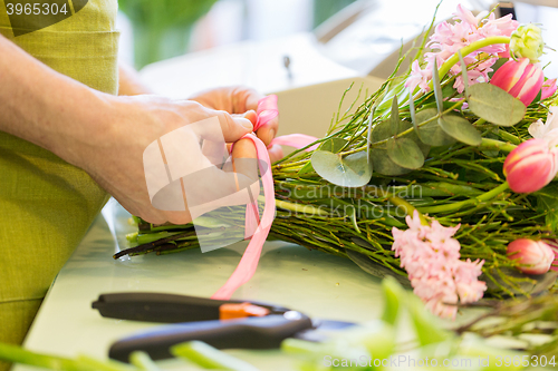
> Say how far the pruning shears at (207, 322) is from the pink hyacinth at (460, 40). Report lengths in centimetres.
About 30 cm.
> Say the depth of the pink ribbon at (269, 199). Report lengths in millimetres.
About 485 mm.
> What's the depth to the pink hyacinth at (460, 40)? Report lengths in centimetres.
About 45 cm.
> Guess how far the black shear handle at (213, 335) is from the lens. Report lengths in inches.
About 14 in.
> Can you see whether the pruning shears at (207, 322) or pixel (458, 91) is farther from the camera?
Pixel (458, 91).
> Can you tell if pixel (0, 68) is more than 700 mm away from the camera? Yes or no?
No.
